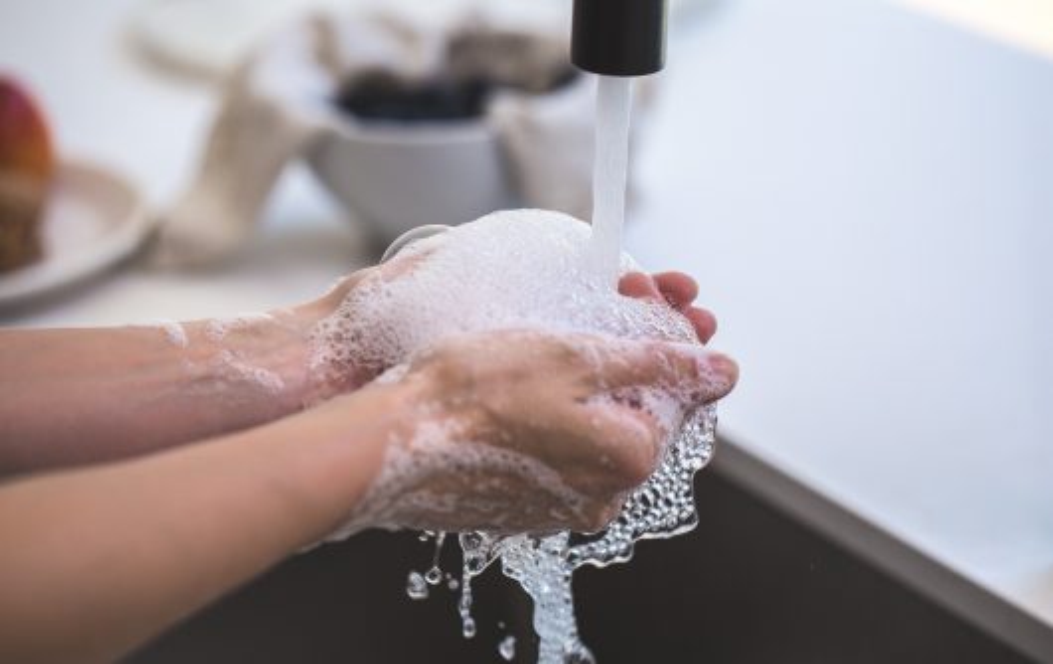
### Camera distance of the white bowl at pixel (414, 171)?
4.8 feet

### How much farther from the camera is the surface at (932, 362) than the surface at (32, 386)?
1.1 feet

### Distance of the surface at (833, 529) from the lens?
4.1 feet

